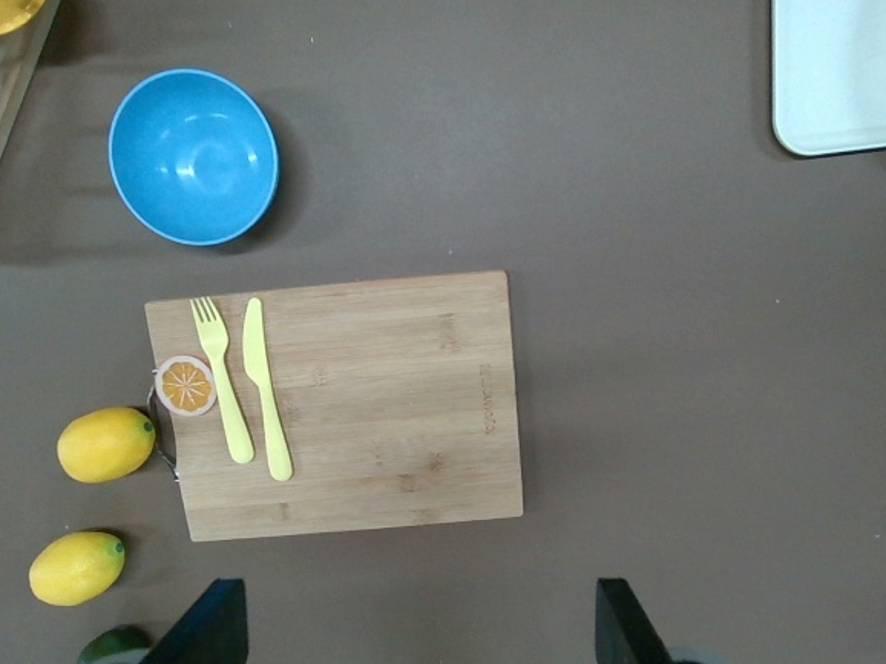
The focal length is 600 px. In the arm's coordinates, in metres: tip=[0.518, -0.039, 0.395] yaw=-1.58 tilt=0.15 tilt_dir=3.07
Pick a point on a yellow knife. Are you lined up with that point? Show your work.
Yellow knife: pixel (256, 353)
Going straight down, the gripper lands at: (452, 335)
Offset right in the image: about -0.180 m
Offset up in the image: about -0.013 m
Image right, in the arm's axes = (cos(yaw), sin(yaw)) = (cos(-1.58), sin(-1.58)) = (-0.009, -1.000)
Image up, in the arm's axes = (-sin(yaw), cos(yaw)) = (1.000, -0.009)
Move = offset right * image right + offset up * image up = -0.180 * (-0.009, -1.000) + (-0.013) * (1.000, -0.009) = (-0.011, 0.180) m
Target = tip + move = (0.518, -0.039) + (-0.011, 0.180) = (0.507, 0.141) m
Length of the move = sqrt((-0.011)^2 + 0.180^2) = 0.180 m
Lined up (within 0.02 m)? 0.180 >= 0.02, so no
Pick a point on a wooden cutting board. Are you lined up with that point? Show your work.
Wooden cutting board: pixel (391, 371)
Going straight down, the gripper lands at: (452, 335)
Offset right in the image: about -0.057 m
Offset up in the image: about -0.034 m
Image right, in the arm's axes = (cos(yaw), sin(yaw)) = (cos(-1.58), sin(-1.58)) = (-0.009, -1.000)
Image up, in the arm's axes = (-sin(yaw), cos(yaw)) = (1.000, -0.009)
Move = offset right * image right + offset up * image up = -0.057 * (-0.009, -1.000) + (-0.034) * (1.000, -0.009) = (-0.033, 0.057) m
Target = tip + move = (0.518, -0.039) + (-0.033, 0.057) = (0.485, 0.018) m
Length of the move = sqrt((-0.033)^2 + 0.057^2) = 0.066 m
Lined up (within 0.02 m)? 0.066 >= 0.02, so no
